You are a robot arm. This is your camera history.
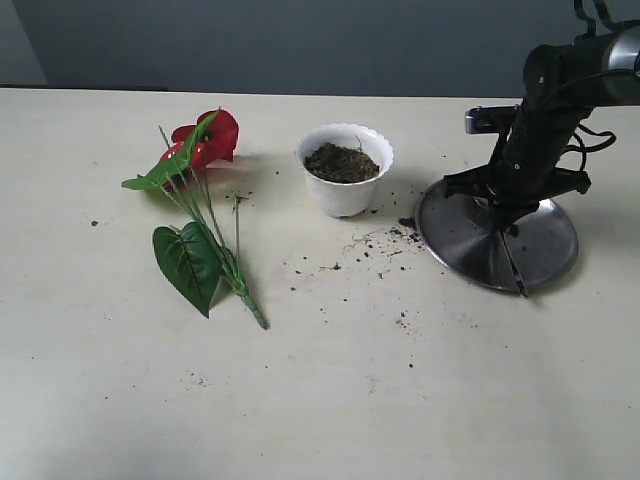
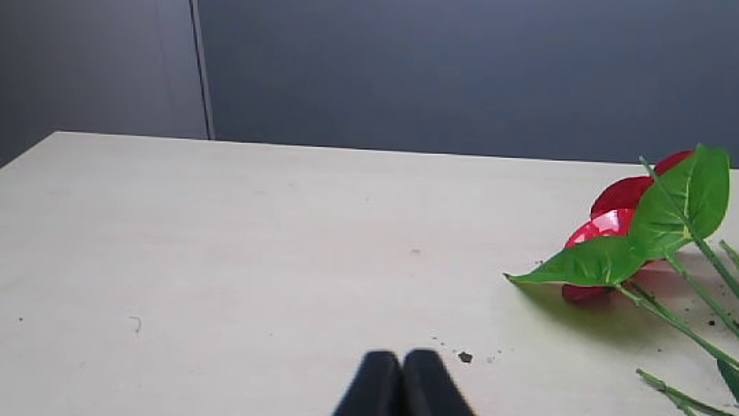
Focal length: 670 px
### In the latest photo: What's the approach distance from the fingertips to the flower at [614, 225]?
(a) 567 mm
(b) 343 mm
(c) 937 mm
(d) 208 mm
b

